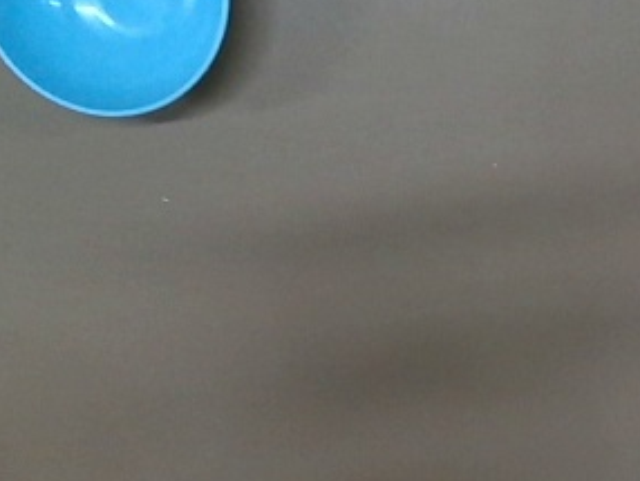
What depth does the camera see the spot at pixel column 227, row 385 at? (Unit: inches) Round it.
It's roughly 23 in from the lens.

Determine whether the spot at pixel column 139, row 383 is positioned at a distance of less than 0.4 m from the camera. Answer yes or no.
no

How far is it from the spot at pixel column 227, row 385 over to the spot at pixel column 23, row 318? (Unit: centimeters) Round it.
14 cm

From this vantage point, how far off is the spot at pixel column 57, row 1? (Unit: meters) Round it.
0.52 m from the camera.

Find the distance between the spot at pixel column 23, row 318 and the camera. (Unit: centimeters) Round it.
The depth is 60 cm.

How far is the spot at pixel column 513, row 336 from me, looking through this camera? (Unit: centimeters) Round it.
The camera is 55 cm from the spot at pixel column 513, row 336.

